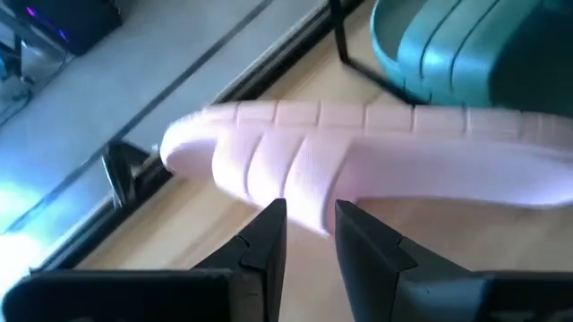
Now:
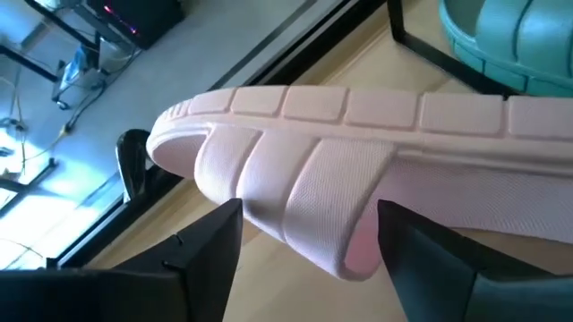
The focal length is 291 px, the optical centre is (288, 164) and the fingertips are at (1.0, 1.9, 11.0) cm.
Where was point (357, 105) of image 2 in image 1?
[327, 112]
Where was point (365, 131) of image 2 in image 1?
[333, 129]
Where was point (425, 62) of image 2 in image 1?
[365, 78]
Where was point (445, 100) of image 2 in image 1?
[380, 112]
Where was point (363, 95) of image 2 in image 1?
[329, 106]
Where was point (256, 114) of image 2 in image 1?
[258, 121]
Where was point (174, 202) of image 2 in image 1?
[160, 203]
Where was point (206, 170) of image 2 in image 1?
[224, 163]
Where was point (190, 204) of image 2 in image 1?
[175, 204]
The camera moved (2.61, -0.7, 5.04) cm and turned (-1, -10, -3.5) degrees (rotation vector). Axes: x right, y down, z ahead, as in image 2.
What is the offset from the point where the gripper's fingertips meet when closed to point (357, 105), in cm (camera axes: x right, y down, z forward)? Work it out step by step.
Same point in image 1: (327, 112)
Lens distortion: small
Without the rotation = (327, 112) rotated by (1, 10, 3.5) degrees = (384, 109)
Shift in x = 384 - 357 = 27 px
Pixels from centre = 384 - 288 = 96 px
Depth = (focal length * move right - pixels from centre * move ahead) / shift = (291 * 2.61 - 96 * 5.04) / 27 = (759.51 - 483.84) / 27 = 275.67 / 27 = 10.2 cm
Right of the camera = (x - centre x) * depth / focal length = (357 - 288) * 10.2 / 291 = 2.4 cm
Down from the camera = (y - centre y) * depth / focal length = (105 - 164) * 10.2 / 291 = -2.1 cm
From the fingertips = (right, down, depth) - fingertips = (2.4, -2.1, 10.2) - (1.0, 1.9, 11.0) = (1.4, -4.0, -0.8) cm
If I closed now, would that point be between the fingertips? no
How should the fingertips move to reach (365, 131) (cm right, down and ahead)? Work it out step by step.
Same point in image 1: (333, 129)
Lens distortion: small
Without the rotation = (333, 129) rotated by (1, 10, 3.5) degrees = (390, 127)
Shift in x = 390 - 365 = 25 px
Pixels from centre = 390 - 288 = 102 px
Depth = (focal length * move right - pixels from centre * move ahead) / shift = (291 * 2.61 - 102 * 5.04) / 25 = (759.51 - 514.08) / 25 = 245.43 / 25 = 9.8 cm
Right of the camera = (x - centre x) * depth / focal length = (365 - 288) * 9.8 / 291 = 2.6 cm
Down from the camera = (y - centre y) * depth / focal length = (131 - 164) * 9.8 / 291 = -1.1 cm
From the fingertips = (right, down, depth) - fingertips = (2.6, -1.1, 9.8) - (1.0, 1.9, 11.0) = (1.6, -3.0, -1.2) cm
If I closed now, would that point be between the fingertips? no
